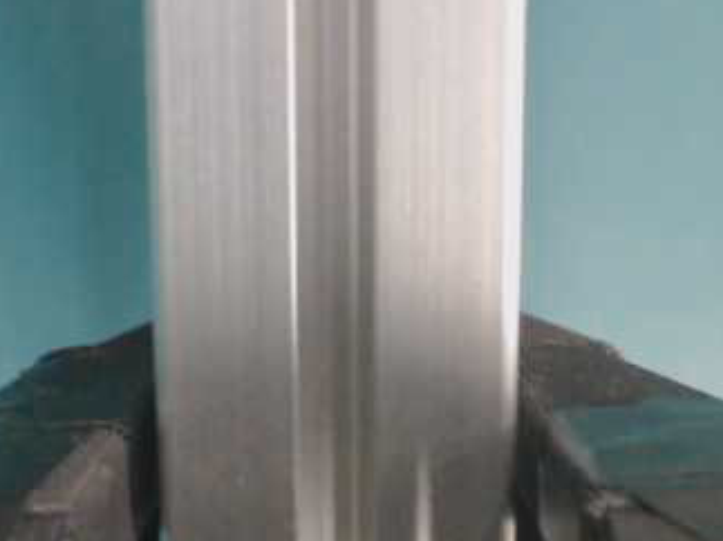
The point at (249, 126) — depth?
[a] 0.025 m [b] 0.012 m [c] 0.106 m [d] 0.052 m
c
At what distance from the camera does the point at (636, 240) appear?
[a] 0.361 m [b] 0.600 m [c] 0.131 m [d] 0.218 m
d
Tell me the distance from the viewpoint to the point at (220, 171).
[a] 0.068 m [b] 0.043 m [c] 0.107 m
c
